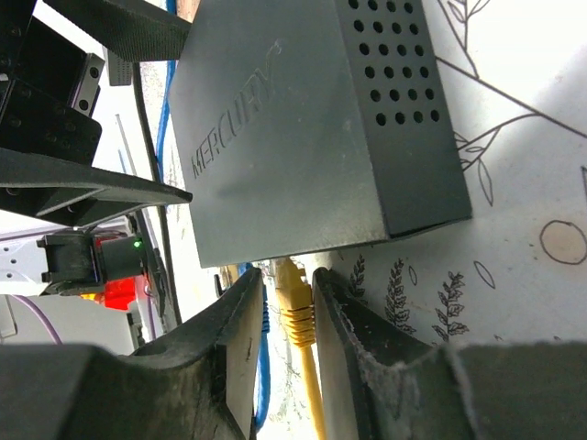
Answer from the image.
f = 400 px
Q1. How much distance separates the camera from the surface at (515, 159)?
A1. Maybe 8 cm.

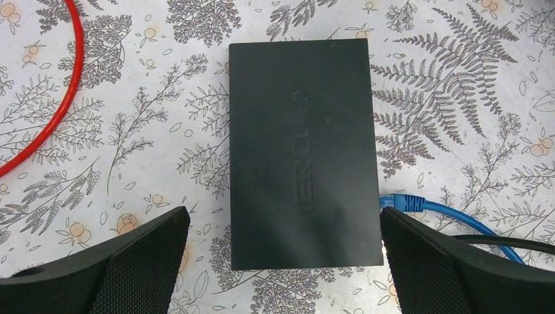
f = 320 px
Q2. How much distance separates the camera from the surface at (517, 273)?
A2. Maybe 7 cm.

